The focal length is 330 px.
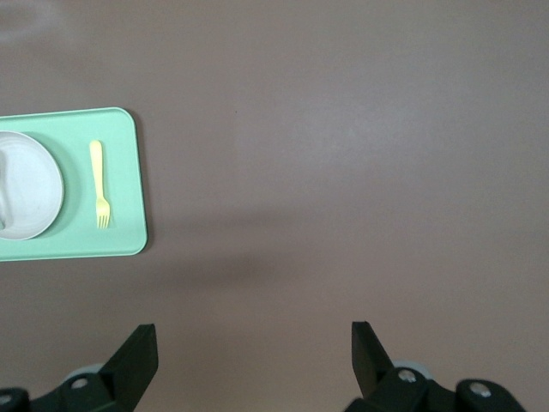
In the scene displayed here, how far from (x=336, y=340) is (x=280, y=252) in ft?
0.631

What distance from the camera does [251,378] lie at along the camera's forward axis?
62.8 centimetres

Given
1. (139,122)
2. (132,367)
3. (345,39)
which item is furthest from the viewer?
(139,122)

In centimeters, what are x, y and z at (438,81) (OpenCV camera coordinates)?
(26.6, -20.6, 54.0)

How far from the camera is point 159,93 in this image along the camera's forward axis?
0.576 meters

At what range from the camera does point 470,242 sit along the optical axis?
1.861 feet

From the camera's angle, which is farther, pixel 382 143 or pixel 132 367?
pixel 382 143

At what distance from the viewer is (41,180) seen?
607mm

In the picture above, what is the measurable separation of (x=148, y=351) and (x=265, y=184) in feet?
1.493

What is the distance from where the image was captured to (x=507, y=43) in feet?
1.723

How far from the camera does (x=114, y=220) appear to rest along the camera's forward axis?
0.607 m

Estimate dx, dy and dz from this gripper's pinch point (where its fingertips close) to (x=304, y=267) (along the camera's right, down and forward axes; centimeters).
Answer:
(6.1, 4.7, 43.1)

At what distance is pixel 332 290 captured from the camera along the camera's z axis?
0.596 meters

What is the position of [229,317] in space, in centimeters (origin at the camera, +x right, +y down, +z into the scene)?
(-8.8, 20.4, 61.6)

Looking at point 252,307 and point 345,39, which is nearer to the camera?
point 345,39

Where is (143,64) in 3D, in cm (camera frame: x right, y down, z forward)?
(-23.1, -24.8, 57.2)

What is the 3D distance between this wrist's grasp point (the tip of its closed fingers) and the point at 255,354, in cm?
50.6

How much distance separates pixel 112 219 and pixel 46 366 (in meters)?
0.338

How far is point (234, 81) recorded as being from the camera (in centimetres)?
56.5

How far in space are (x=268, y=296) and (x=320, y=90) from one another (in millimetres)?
373

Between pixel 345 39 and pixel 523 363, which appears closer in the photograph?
pixel 345 39

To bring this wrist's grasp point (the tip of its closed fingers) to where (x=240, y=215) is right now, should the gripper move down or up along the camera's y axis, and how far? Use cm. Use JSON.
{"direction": "up", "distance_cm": 4.6}

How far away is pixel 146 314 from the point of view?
0.628m

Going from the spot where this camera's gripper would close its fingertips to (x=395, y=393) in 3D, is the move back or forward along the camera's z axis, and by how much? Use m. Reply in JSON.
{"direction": "back", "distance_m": 0.068}

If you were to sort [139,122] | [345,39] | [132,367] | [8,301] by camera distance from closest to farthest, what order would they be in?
1. [132,367]
2. [345,39]
3. [139,122]
4. [8,301]

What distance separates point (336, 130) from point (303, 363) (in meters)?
0.427

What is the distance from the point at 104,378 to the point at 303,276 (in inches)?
19.70
